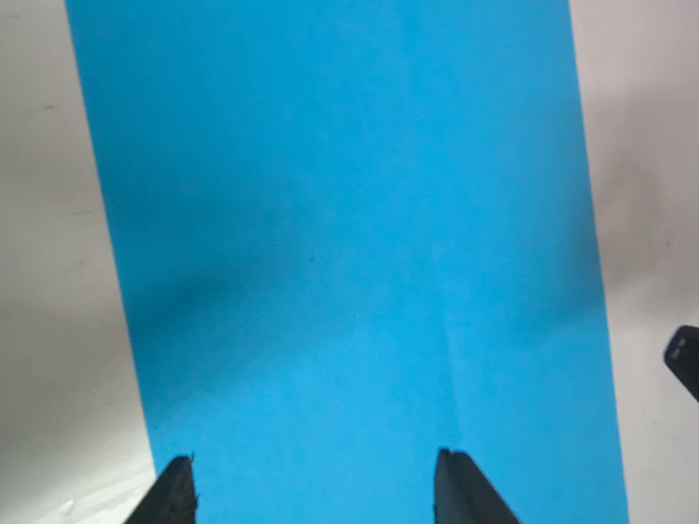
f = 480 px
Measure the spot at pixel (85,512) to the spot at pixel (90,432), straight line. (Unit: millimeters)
It comes to 18 millimeters.
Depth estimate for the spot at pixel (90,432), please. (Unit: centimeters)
I'd say 12 centimeters.
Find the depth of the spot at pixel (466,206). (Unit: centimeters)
That's 19 centimeters.
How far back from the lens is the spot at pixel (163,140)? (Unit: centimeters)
Roughly 12 centimeters from the viewpoint.
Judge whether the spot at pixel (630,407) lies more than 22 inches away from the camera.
no
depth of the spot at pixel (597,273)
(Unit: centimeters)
Roughly 24 centimeters from the viewpoint.
